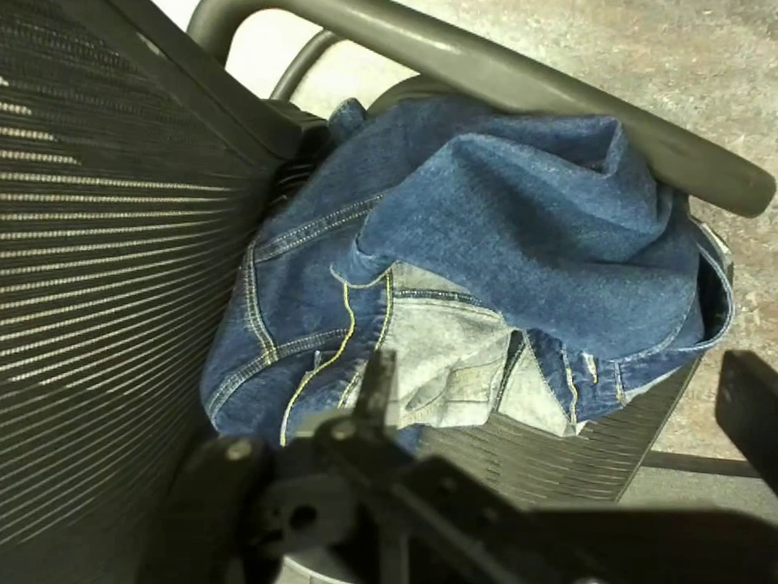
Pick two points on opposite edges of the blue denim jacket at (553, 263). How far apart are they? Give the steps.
Physical size ≈ 35.9 cm
Endpoints: (241, 273), (723, 259)
Size in the image = √((723 − 241)² + (273 − 259)²) = 482 px
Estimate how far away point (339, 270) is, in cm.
41.6
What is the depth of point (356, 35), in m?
0.327
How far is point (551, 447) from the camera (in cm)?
70.6
